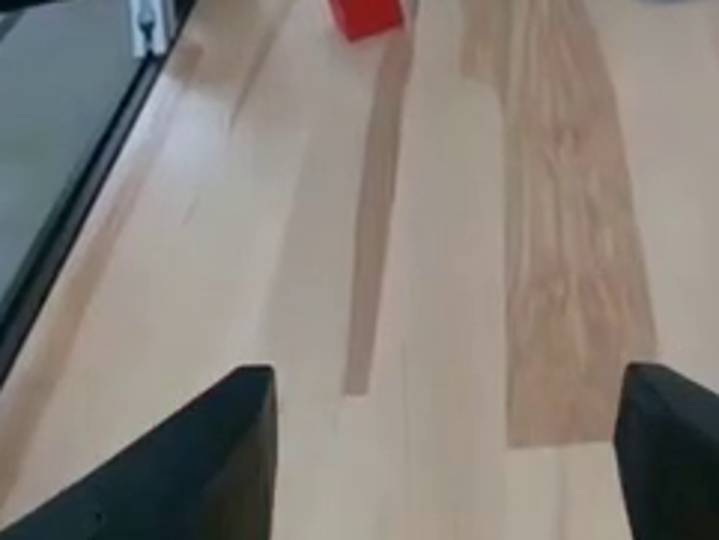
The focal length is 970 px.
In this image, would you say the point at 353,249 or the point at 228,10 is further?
the point at 228,10

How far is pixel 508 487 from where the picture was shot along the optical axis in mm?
272

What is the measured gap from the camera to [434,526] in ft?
0.880

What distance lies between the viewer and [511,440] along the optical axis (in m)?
0.284

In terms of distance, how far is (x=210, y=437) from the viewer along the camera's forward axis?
0.086 meters

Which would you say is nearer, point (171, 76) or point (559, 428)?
point (559, 428)

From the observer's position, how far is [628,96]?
0.400 metres

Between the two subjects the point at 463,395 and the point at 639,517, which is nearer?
the point at 639,517

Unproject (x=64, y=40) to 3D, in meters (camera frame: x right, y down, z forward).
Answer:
(-0.185, -0.144, 0.598)

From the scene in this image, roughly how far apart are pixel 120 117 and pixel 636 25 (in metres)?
0.260

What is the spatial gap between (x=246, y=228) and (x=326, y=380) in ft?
0.328

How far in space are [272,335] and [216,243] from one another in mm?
67

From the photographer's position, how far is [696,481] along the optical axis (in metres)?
0.084

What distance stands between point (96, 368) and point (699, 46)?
0.284 m

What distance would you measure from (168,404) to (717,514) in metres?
0.269

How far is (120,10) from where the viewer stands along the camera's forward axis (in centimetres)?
60.9

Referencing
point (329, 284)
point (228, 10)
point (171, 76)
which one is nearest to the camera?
point (329, 284)

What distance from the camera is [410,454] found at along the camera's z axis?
0.289 meters

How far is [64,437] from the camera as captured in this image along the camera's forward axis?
332 mm

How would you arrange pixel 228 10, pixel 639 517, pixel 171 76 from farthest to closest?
pixel 228 10 → pixel 171 76 → pixel 639 517

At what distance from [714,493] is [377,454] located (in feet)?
0.706

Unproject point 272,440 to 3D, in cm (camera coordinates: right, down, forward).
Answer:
(-0.9, 1.7, 9.9)

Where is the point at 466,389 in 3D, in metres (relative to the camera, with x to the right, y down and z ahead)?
(0.034, 0.037, 0.303)
